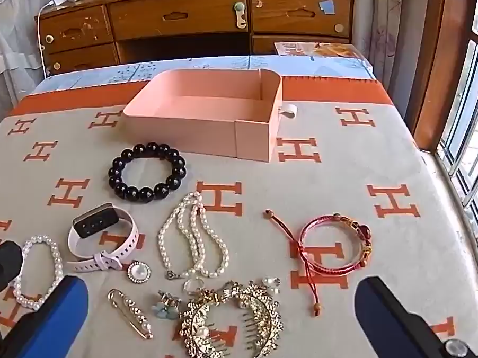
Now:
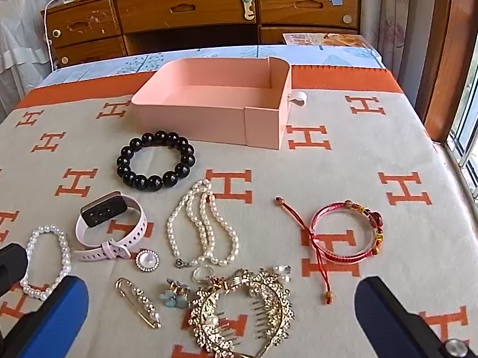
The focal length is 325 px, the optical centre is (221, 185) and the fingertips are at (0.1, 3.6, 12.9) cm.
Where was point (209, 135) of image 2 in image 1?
[200, 147]
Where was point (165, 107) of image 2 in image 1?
[157, 119]
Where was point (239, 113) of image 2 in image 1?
[230, 126]
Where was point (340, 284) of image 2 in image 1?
[328, 296]
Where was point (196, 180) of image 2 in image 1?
[187, 193]
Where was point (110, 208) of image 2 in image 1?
[102, 220]
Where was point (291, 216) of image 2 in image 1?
[280, 229]
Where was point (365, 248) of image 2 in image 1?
[353, 261]
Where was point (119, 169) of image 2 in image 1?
[111, 180]
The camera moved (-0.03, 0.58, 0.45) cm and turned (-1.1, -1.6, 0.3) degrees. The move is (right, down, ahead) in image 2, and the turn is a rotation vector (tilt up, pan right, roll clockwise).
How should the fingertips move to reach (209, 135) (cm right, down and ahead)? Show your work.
Same point in image 1: (200, 147)
Lens distortion: small
Without the rotation = (200, 147) rotated by (1.1, 1.6, -0.3) degrees = (209, 141)
Shift in y = 141 - 135 = 6 px, too small to triangulate
Estimated depth ≈ 35.5 cm
Right of the camera = (x - centre x) · depth / focal length = (209 - 221) · 35.5 / 325 = -1.3 cm
Down from the camera = (y - centre y) · depth / focal length = (135 - 185) · 35.5 / 325 = -5.5 cm
Offset = (right, down, depth) - fingertips = (-1.3, -5.5, 35.5) - (0.1, 3.6, 12.9) = (-1.4, -9.1, 22.6) cm
Is that point where the fingertips would close? no
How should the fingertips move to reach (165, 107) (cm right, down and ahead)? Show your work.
Same point in image 1: (157, 119)
Lens distortion: small
Without the rotation = (157, 119) rotated by (1.1, 1.6, -0.3) degrees = (166, 113)
Shift in y = 113 - 107 = 6 px, too small to triangulate
Estimated depth ≈ 34.5 cm
Right of the camera ≈ -6.1 cm
Down from the camera ≈ -8.5 cm
Offset = (right, down, depth) - fingertips = (-6.1, -8.5, 34.5) - (0.1, 3.6, 12.9) = (-6.2, -12.1, 21.6) cm
Is that point where the fingertips would close? no
